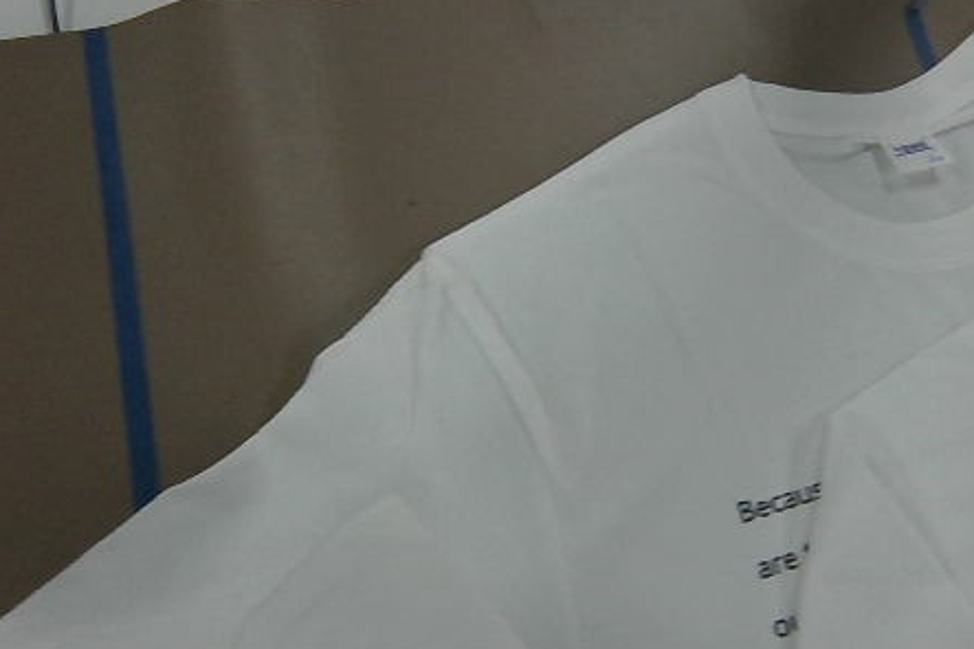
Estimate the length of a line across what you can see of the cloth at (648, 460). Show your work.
Actual size ≈ 21.5 cm
Edge pixels: (453, 233), (795, 632)
Size in the image = sqrt((795 - 453)^2 + (632 - 233)^2) = 526 px
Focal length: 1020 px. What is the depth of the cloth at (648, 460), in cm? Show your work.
Depth = focal length * actual size / size in the image = 1020 * 21.5 / 526 = 41.7 cm
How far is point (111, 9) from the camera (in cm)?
55.9
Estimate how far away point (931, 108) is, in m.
0.524
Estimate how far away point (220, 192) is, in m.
0.427
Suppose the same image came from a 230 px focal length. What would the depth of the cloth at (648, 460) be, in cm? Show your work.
Depth = focal length * actual size / size in the image = 230 * 21.5 / 526 = 9.4 cm
